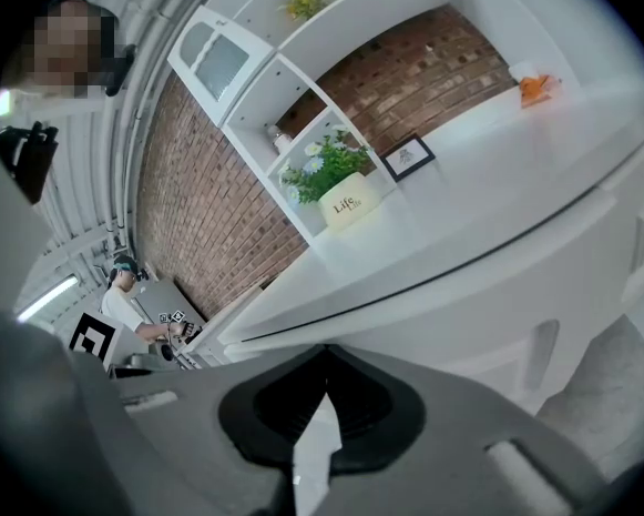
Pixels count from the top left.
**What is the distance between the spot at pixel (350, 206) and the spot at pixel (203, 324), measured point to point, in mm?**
approximately 2288 mm

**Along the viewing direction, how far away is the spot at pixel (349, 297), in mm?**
approximately 107 mm

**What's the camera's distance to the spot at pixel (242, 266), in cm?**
approximately 114.4 cm

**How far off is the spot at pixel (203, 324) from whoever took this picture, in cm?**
approximately 174.5 cm

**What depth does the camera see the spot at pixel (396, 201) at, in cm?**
approximately 22.2 cm

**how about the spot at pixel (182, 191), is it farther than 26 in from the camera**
yep

